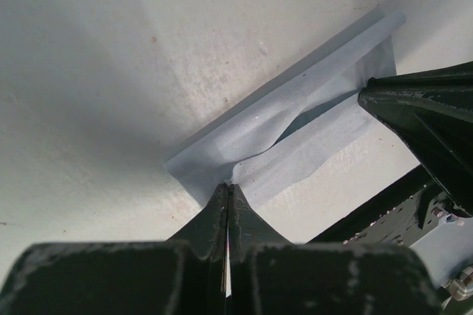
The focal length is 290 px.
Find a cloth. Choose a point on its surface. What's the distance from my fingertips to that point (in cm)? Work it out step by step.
Where the fingertips would meet: at (228, 189), depth: about 14.9 cm
Cloth: at (264, 150), depth: about 15.5 cm
Ahead = object depth - fingertip depth = 15.5 - 14.9 = 0.6 cm
Right of the fingertips: about 1.9 cm
Down from the fingertips: about -2.0 cm
Total distance = sqrt(ahead^2 + right^2 + down^2) = sqrt(0.6^2 + 1.9^2 + (-2.0)^2) = 2.8 cm
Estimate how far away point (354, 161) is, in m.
0.207
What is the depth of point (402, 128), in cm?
15.2
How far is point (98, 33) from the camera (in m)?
0.094
